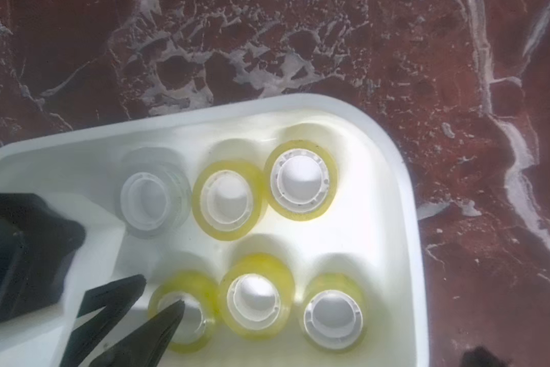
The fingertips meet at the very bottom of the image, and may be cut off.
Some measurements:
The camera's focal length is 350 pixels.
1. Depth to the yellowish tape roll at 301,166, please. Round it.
21 cm
